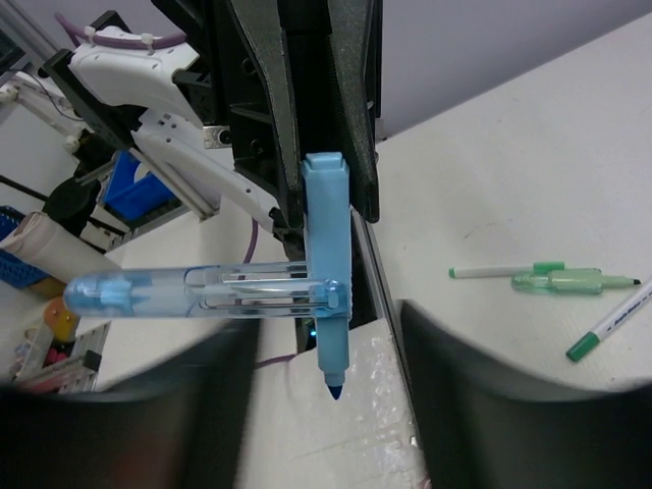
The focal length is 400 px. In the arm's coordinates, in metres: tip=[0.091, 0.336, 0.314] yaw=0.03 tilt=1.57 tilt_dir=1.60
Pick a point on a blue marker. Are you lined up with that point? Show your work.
Blue marker: at (326, 255)
Spot straight below the gripper: (480, 463)
Error right in the picture ≈ 0.017 m (measured in the arm's xy plane; from this camera angle, the point appears left of the landing spot)
Error up in the picture ≈ -0.011 m (measured in the arm's xy plane; from this camera angle, the point appears above the landing spot)
Picture right, in the arm's axes = (cos(yaw), sin(yaw)) = (cos(0.03), sin(0.03)) = (1.000, 0.030)
Picture up, in the arm's axes = (-sin(yaw), cos(yaw)) = (-0.030, 1.000)
Move = error right × picture right + error up × picture up = 0.017 × (1.000, 0.030) + (-0.011) × (-0.030, 1.000) = (0.017, -0.010) m
Target = tip + move = (0.091, 0.336) + (0.017, -0.010) = (0.108, 0.326) m
Length of the move = √(0.017² + (-0.010)²) = 0.01972 m
Lined up (within 0.02 m)? 0.01972 < 0.02, so yes
